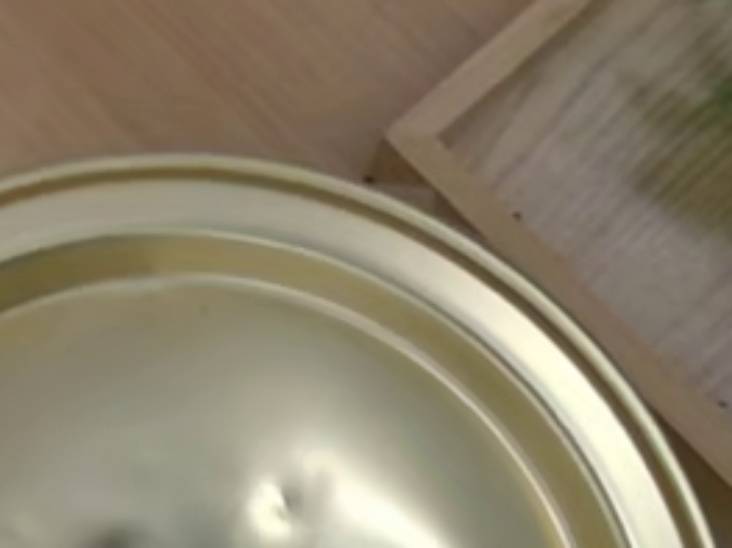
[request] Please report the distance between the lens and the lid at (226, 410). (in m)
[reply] about 0.17 m
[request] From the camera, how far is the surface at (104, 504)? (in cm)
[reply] about 16 cm
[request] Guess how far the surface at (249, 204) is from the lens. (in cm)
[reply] about 17 cm
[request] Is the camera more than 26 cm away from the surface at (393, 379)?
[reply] no
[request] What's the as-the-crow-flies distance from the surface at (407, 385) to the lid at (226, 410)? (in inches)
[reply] about 1 in
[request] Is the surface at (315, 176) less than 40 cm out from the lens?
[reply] yes
